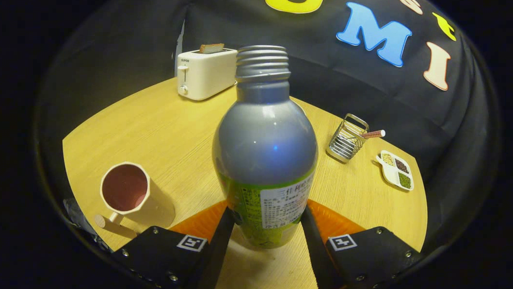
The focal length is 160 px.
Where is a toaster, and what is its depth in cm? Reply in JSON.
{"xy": [206, 70], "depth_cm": 42.2}
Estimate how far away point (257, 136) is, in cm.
7.2
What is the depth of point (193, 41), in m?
0.793
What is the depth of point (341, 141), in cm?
40.1
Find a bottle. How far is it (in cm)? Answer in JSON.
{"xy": [264, 146], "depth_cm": 7.1}
